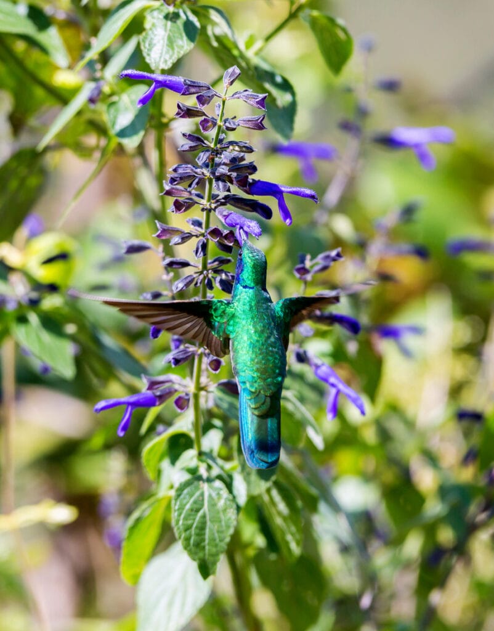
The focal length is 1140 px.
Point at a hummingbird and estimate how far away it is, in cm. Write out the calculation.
Location: (242, 341)
Endpoints: (214, 299), (279, 458)
Size in pixels = √((279 − 214)² + (458 − 299)²) = 172 px
Actual size ≈ 7.2 cm
Distance from the camera = focal length × actual size / size in pixels = 1140 × 7.2 / 172 = 47.7 cm
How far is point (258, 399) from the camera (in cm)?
47.4
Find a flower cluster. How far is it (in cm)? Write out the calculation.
Location: (210, 198)
Endpoints: (122, 435), (233, 66)
Size in pixels = √((233 − 122)² + (435 − 66)²) = 385 px
Actual size ≈ 16.0 cm
Distance from the camera = focal length × actual size / size in pixels = 1140 × 16.0 / 385 = 47.4 cm
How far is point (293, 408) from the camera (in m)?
0.53
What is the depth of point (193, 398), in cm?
50.2
